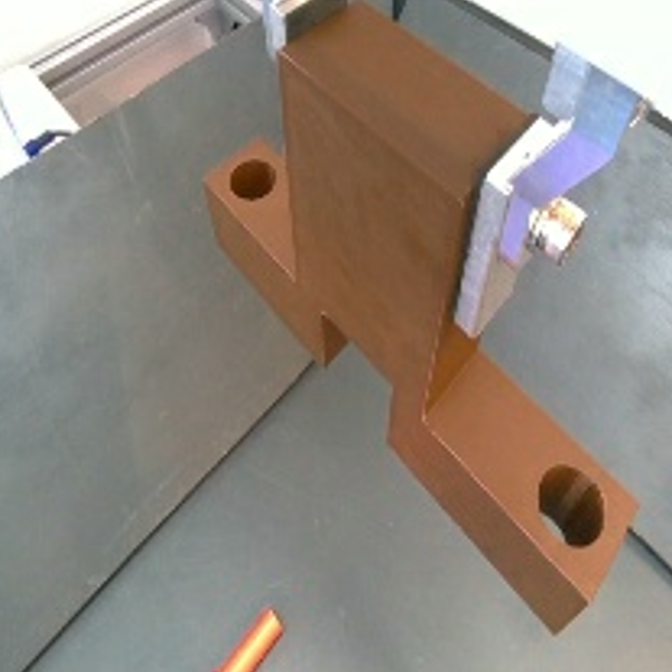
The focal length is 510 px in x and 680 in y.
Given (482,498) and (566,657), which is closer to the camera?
(482,498)

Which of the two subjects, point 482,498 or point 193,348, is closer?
point 482,498

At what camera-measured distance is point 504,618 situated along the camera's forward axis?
354 mm

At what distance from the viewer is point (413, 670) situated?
13.45 inches

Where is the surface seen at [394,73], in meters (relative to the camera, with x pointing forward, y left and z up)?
(0.121, -0.014, 0.048)

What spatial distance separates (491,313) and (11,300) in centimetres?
31.9

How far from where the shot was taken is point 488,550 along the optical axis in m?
0.16

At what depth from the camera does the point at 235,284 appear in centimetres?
40.4

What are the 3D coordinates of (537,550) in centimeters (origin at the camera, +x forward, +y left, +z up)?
(13.7, -5.5, -4.4)

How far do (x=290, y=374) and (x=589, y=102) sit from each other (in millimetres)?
365

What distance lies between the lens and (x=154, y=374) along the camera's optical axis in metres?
0.38

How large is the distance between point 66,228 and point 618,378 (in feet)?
1.31

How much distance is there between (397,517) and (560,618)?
249mm

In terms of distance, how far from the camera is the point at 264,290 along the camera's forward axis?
8.09 inches

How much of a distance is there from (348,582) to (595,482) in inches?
9.99

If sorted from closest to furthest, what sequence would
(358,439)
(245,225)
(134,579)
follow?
(245,225)
(134,579)
(358,439)

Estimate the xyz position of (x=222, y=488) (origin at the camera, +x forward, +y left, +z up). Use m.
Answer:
(0.402, 0.088, -0.089)

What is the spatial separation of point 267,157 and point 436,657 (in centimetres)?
27.4

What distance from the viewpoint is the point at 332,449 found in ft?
1.36

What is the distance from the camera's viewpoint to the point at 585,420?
387 millimetres

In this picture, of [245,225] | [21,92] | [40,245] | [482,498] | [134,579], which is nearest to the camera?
[482,498]

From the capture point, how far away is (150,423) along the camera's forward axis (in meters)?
0.38

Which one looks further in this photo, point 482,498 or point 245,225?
point 245,225
